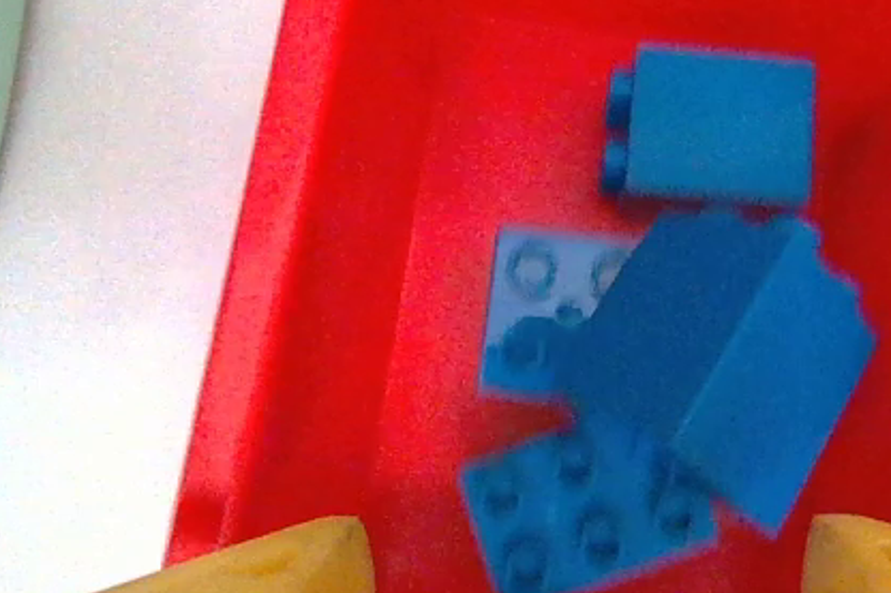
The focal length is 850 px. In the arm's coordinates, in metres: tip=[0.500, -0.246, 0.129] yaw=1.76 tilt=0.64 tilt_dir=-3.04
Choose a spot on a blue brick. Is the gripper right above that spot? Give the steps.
Blue brick: at (579, 510)
Where the gripper would land: (563, 493)
Error right in the image ≈ 0.003 m
Error up in the image ≈ -0.004 m
Image right, in the arm's axes = (cos(yaw), sin(yaw)) = (cos(1.76), sin(1.76)) = (-0.188, 0.982)
Image up, in the arm's axes = (-sin(yaw), cos(yaw)) = (-0.982, -0.188)
Move = error right · image right + error up · image up = 0.003 · (-0.188, 0.982) + (-0.004) · (-0.982, -0.188) = (0.003, 0.004) m
New position = tip + move = (0.500, -0.246) + (0.003, 0.004) = (0.503, -0.242) m
Length of the move = √(0.003² + 0.004²) = 0.005 m
Lined up (within 0.02 m)? 0.005 < 0.02, so yes
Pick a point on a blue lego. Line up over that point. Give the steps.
Blue lego: at (716, 125)
Where the gripper would land: (563, 493)
Error right in the image ≈ 0.032 m
Error up in the image ≈ 0.073 m
Image right, in the arm's axes = (cos(yaw), sin(yaw)) = (cos(1.76), sin(1.76)) = (-0.188, 0.982)
Image up, in the arm's axes = (-sin(yaw), cos(yaw)) = (-0.982, -0.188)
Move = error right · image right + error up · image up = 0.032 · (-0.188, 0.982) + 0.073 · (-0.982, -0.188) = (-0.078, 0.018) m
New position = tip + move = (0.500, -0.246) + (-0.078, 0.018) = (0.422, -0.228) m
Length of the move = √((-0.078)² + 0.018²) = 0.080 m
Already lined up (within 0.02 m)? 0.080 ≥ 0.02, so no
